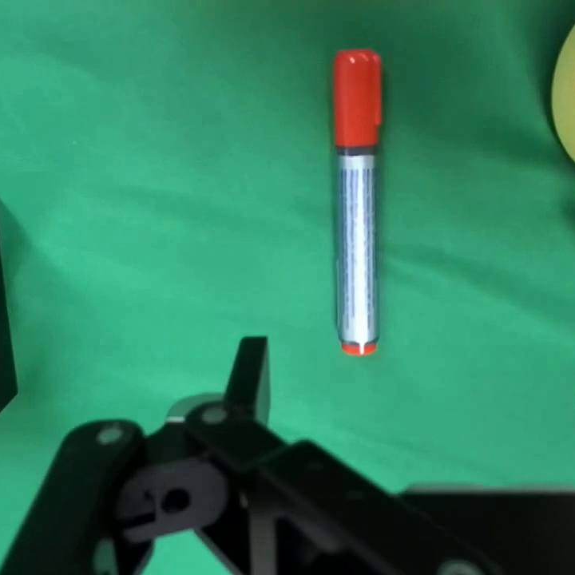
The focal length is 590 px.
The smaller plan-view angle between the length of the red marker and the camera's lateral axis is 88°.
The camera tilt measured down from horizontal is 70°.
